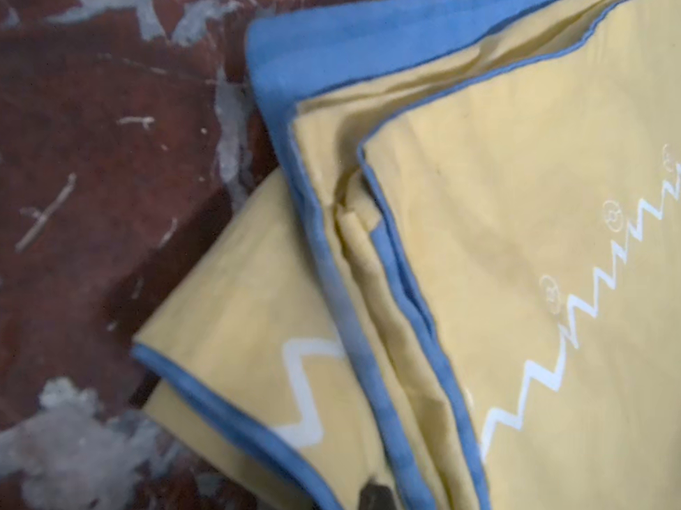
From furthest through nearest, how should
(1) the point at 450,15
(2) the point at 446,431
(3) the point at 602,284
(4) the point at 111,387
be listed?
(3) the point at 602,284 → (1) the point at 450,15 → (2) the point at 446,431 → (4) the point at 111,387

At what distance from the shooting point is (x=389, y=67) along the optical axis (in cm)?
11.8

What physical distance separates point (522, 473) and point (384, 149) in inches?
3.36

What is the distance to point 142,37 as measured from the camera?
8.7 centimetres

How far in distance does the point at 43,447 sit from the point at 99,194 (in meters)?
0.038

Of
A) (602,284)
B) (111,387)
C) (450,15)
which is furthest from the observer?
(602,284)

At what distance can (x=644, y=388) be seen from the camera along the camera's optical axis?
0.166m

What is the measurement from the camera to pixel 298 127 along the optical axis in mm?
97

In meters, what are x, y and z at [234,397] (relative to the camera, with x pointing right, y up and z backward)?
(-0.019, -0.024, -0.085)

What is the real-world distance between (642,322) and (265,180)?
15.2cm

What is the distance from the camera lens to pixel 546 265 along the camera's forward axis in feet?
0.456

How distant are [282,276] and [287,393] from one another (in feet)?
0.070

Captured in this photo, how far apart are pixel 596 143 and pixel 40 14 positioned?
166 millimetres

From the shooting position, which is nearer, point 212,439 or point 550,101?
point 212,439

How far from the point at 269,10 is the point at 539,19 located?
0.331 ft

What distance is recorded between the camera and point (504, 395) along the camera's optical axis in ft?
0.392

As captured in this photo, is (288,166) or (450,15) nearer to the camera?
(288,166)

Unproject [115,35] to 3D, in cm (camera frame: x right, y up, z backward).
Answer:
(-4.0, 3.7, -8.4)

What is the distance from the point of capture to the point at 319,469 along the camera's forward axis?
8.8 cm

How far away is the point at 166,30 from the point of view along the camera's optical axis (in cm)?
9.0

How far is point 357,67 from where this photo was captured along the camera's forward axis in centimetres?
11.3

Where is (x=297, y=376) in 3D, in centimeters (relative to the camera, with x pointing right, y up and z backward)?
(-0.8, -2.2, -9.2)

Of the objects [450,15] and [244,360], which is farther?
[450,15]
